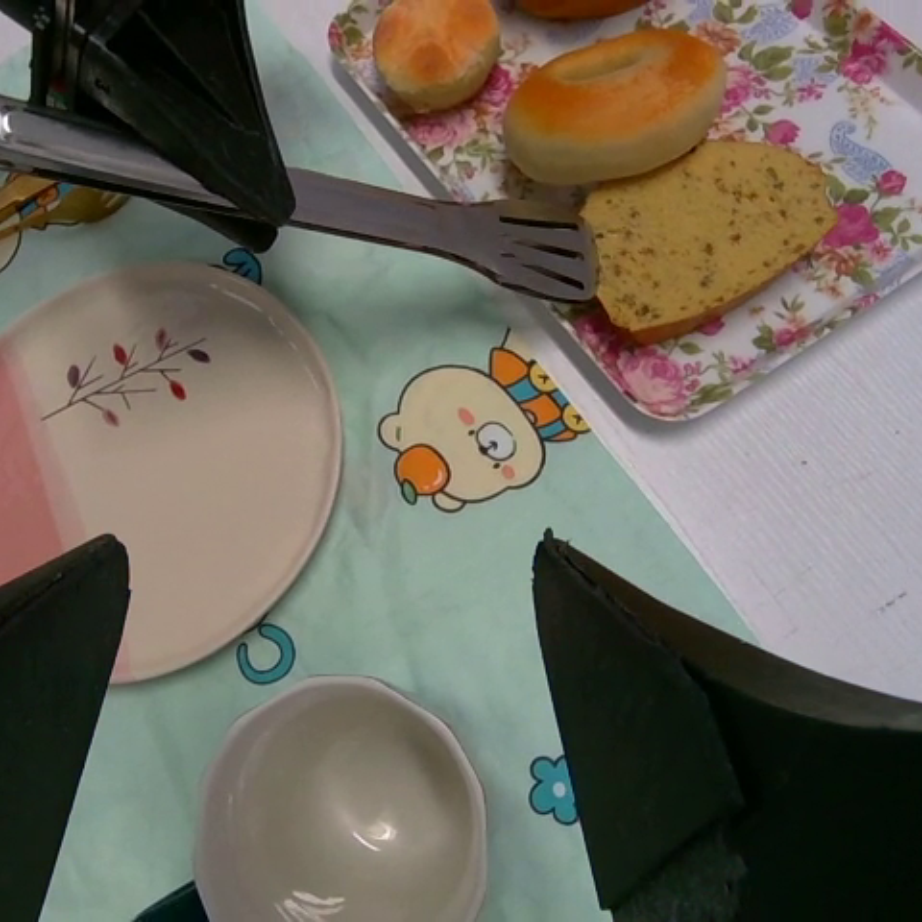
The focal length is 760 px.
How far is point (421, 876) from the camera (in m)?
0.251
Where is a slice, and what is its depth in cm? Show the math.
Pixel: (700, 231)
Opposite edges: (600, 276), (824, 185)
Span in the image = sqrt((824 - 600)^2 + (276 - 185)^2) = 242 px
True span ≈ 10.5 cm
Depth = focal length * true span / span in the image = 760 * 10.5 / 242 = 33.0 cm
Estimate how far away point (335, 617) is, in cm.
33.1
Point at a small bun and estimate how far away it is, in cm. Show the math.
Pixel: (435, 47)
Opposite edges: (375, 55), (498, 55)
Span in the image = 498 - 375 = 123 px
True span ≈ 6.3 cm
Depth = focal length * true span / span in the image = 760 * 6.3 / 123 = 38.9 cm
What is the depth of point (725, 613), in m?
0.306
